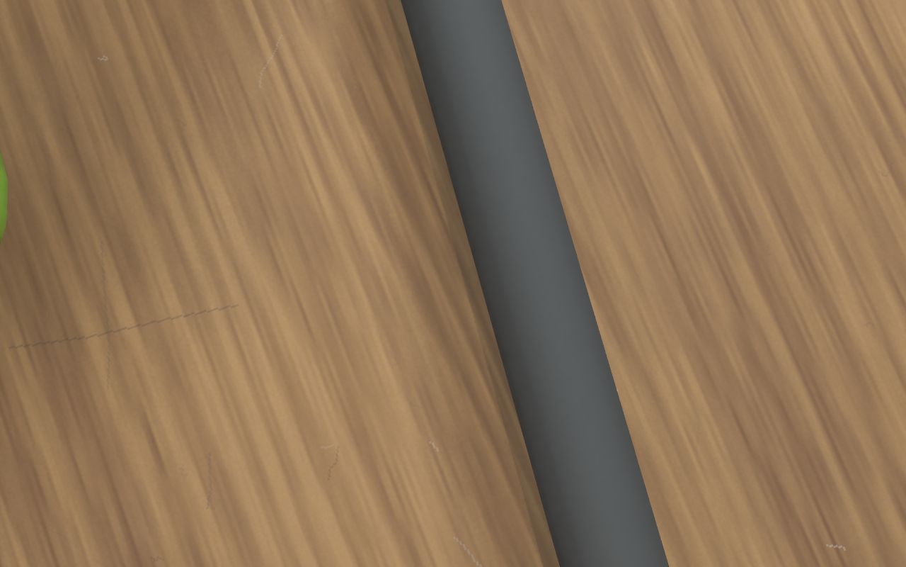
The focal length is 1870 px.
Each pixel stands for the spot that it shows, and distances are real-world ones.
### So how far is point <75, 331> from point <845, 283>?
0.195 metres

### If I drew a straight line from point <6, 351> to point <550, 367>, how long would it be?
That's roughly 0.137 metres.

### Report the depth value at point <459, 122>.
Depth: 0.462 metres.

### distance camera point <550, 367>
The camera is 0.444 metres from point <550, 367>.

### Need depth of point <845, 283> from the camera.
0.476 metres.

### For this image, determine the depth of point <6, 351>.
0.469 metres from the camera.

